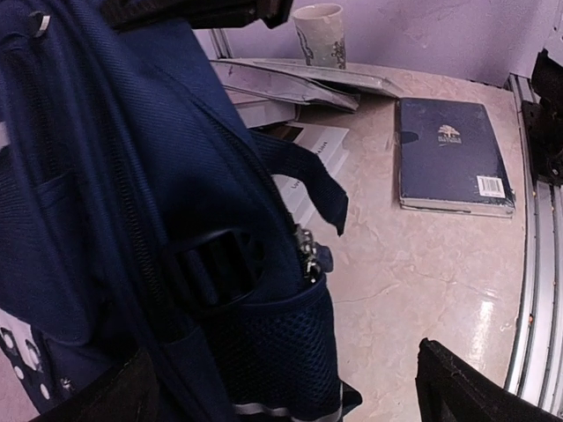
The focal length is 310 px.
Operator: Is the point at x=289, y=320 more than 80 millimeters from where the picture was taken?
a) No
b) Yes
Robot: b)
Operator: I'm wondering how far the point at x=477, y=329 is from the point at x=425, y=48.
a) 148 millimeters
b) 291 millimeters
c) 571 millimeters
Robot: c)
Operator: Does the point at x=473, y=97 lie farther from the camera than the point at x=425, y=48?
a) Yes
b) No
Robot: b)
